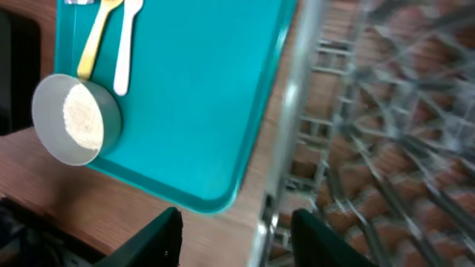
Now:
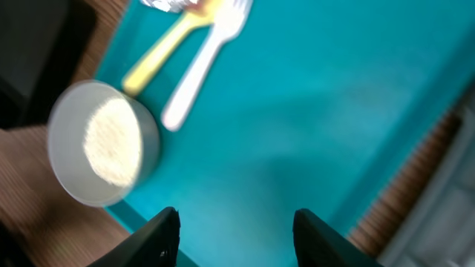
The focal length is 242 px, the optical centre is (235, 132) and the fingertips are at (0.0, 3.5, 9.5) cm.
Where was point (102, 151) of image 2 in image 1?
[79, 128]
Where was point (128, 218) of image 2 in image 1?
[115, 170]
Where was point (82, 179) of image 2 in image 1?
[71, 152]
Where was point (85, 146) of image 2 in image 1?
[67, 128]
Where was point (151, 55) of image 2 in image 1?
[88, 42]
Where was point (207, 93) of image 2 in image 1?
[138, 58]
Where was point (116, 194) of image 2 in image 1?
[97, 153]
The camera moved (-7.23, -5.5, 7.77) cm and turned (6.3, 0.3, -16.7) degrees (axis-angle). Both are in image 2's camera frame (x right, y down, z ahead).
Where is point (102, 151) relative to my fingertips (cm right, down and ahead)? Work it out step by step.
In image 1: (79, 128)
Lens distortion: small
With the camera's turn undone = (79, 128) rotated by (-6.3, -0.3, 16.7) degrees = (82, 109)
Shift in y = 109 − 151 = -42 px
Pixels from centre = 109 − 132 = -23 px
Depth = (focal length × move down − pixels from centre × move ahead) ÷ shift = (242 × (-5.5) − (-23) × 7.77) ÷ (-42) = (-1331 − (-178.71)) ÷ (-42) = -1152.29 ÷ (-42) = 27.4 cm
Right of the camera = (x − centre x) × depth ÷ focal length = (102 − 235) × 27.4 ÷ 242 = -15.1 cm
Down from the camera = (y − centre y) × depth ÷ focal length = (151 − 132) × 27.4 ÷ 242 = 2.2 cm
Offset = (right, down, depth) − fingertips = (-15.1, 2.2, 27.4) − (0.0, 3.5, 9.5) = (-15.1, -1.3, 17.9) cm
Would closing now pinch that exact spot? no
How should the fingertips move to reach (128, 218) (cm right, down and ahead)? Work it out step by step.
In image 1: (115, 170)
Lens distortion: small
With the camera's turn undone = (115, 170) rotated by (-6.3, -0.3, 16.7) degrees = (102, 160)
Shift in y = 160 − 218 = -58 px
Pixels from centre = 160 − 132 = 28 px
Depth = (focal length × move down − pixels from centre × move ahead) ÷ shift = (242 × (-5.5) − 28 × 7.77) ÷ (-58) = (-1331 − 217.56) ÷ (-58) = -1548.56 ÷ (-58) = 26.7 cm
Right of the camera = (x − centre x) × depth ÷ focal length = (128 − 235) × 26.7 ÷ 242 = -11.8 cm
Down from the camera = (y − centre y) × depth ÷ focal length = (218 − 132) × 26.7 ÷ 242 = 9.5 cm
Offset = (right, down, depth) − fingertips = (-11.8, 9.5, 26.7) − (0.0, 3.5, 9.5) = (-11.8, 6.0, 17.2) cm
Would closing now pinch that exact spot? no
